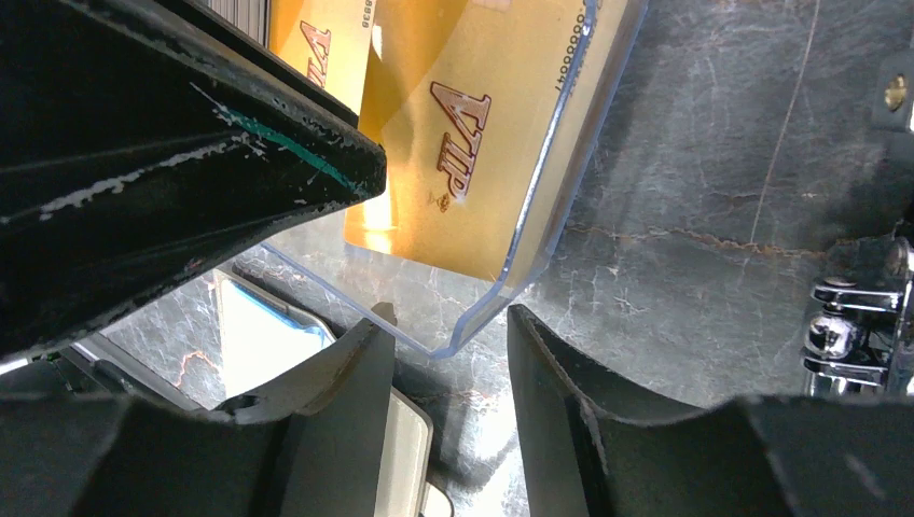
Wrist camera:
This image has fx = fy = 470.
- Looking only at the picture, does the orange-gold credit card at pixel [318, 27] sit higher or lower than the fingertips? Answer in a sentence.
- In the picture, the orange-gold credit card at pixel [318, 27] appears higher than the fingertips.
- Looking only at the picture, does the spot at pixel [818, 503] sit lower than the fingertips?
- Yes.
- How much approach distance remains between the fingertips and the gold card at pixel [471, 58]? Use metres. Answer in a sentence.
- That'd be 0.026 m.
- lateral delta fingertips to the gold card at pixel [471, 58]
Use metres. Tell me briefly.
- Looks like 0.005 m right.
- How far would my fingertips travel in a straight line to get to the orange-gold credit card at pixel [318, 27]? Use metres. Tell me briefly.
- Looks like 0.099 m.
